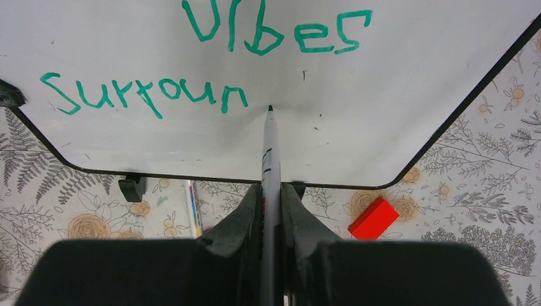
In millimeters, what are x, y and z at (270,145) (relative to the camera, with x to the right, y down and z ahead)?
(-2, -6, 150)

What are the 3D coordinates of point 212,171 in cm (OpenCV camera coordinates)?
(-5.4, 1.4, 24.4)

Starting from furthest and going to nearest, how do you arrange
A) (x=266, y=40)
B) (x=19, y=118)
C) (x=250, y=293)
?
(x=19, y=118) > (x=266, y=40) > (x=250, y=293)

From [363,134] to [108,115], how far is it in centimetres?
17.9

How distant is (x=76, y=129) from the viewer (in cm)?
19.6

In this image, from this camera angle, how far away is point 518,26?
135 millimetres

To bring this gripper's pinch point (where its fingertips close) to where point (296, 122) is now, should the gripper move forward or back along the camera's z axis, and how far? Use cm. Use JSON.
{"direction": "forward", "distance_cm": 4.4}

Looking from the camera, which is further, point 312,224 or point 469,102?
point 469,102

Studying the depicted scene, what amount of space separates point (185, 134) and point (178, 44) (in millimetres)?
76

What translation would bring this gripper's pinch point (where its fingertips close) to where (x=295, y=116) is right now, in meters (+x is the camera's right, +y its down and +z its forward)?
(0.016, -0.045, 0.039)

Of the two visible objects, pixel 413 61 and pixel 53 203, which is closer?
pixel 413 61

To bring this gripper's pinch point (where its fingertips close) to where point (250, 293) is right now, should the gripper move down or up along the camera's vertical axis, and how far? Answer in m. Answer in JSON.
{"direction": "down", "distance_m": 0.019}

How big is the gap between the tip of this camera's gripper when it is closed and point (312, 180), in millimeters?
113

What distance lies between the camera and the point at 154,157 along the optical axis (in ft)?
0.743

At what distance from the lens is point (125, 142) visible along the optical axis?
209 millimetres

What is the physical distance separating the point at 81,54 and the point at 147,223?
18.2 centimetres

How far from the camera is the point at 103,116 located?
186mm

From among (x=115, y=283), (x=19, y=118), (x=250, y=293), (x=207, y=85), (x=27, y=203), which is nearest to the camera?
(x=115, y=283)

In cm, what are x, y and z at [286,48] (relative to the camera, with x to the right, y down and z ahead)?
(0.7, -5.7, 14.5)

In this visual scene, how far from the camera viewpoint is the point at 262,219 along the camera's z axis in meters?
0.114

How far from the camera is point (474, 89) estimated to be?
166 mm

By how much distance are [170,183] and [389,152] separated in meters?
0.206

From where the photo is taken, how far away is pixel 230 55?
14.8cm

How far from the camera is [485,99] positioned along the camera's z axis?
295mm

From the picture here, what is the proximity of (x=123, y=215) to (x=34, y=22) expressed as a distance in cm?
19.3

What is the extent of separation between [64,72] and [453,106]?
0.782ft

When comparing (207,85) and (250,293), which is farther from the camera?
(207,85)
